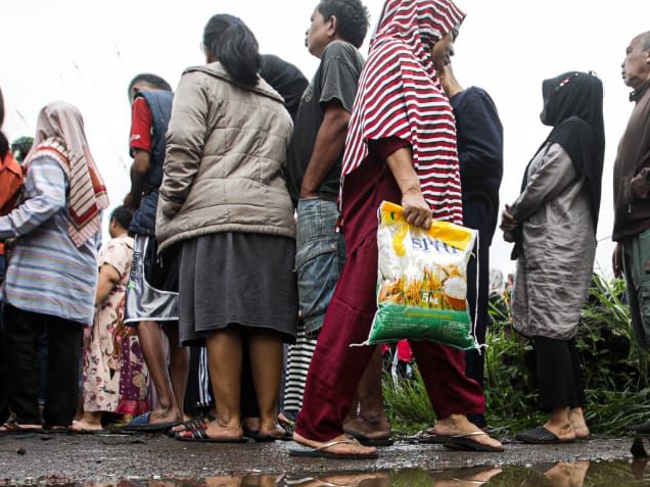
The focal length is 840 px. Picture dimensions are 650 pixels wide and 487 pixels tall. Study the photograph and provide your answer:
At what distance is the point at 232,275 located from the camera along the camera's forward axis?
375 cm

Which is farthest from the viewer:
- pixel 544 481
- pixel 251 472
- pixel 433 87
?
pixel 433 87

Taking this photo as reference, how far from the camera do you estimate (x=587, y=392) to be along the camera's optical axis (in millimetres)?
5011

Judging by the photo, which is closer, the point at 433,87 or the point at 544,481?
the point at 544,481

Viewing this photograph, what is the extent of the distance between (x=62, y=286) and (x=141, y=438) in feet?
3.57

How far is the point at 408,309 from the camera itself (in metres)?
2.92

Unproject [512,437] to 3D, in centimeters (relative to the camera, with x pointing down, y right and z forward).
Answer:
(96, 93, 400)

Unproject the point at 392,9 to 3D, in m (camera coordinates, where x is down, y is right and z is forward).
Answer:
(-0.90, 0.29, 3.44)

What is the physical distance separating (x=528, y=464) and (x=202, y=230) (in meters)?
1.79

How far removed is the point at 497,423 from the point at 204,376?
2.04 m

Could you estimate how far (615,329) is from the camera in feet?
16.9

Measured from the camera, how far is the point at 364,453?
312 centimetres

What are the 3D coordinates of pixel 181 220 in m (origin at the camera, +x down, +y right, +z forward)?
(-0.09, -0.61, 3.95)

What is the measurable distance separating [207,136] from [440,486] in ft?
7.11

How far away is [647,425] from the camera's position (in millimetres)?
4097

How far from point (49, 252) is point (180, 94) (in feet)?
5.84

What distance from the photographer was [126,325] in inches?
239

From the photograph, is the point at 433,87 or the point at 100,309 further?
the point at 100,309

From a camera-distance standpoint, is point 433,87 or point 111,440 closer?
point 433,87

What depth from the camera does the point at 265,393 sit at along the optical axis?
3957mm

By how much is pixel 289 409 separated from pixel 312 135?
1.52 metres

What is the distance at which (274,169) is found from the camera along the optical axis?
399 centimetres

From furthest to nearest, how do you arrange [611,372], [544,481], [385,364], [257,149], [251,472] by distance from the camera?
[385,364]
[611,372]
[257,149]
[251,472]
[544,481]
